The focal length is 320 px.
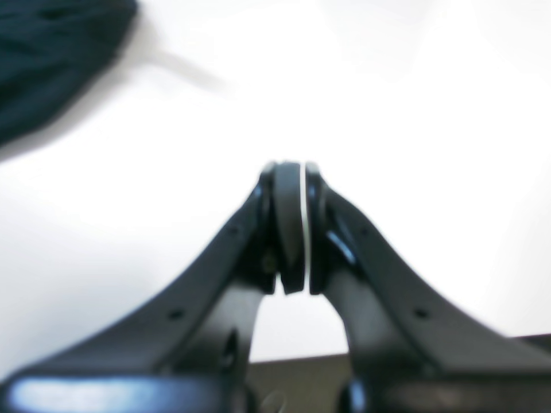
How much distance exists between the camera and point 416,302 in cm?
5.9

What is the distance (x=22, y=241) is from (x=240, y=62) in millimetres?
228

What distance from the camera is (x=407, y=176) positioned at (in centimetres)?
27.4

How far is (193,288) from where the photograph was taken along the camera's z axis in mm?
66

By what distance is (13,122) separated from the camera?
10.57 inches

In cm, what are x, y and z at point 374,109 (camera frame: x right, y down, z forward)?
(9.6, -9.3, 29.6)

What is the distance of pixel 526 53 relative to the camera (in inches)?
12.82

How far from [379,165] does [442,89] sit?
11.4cm

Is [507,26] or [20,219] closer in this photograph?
[20,219]

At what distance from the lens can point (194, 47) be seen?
30.4 centimetres

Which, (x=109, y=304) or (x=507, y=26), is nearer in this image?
(x=109, y=304)

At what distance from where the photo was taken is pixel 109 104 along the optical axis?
0.284m

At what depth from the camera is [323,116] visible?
0.287 metres

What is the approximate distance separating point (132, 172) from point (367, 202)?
0.640 feet

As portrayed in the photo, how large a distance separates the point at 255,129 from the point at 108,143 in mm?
122

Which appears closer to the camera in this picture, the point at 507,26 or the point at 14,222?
the point at 14,222

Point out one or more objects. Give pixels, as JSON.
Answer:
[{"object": "t-shirt", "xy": [7, 63]}]

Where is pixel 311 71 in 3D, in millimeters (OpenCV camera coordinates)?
(35, -130, 302)
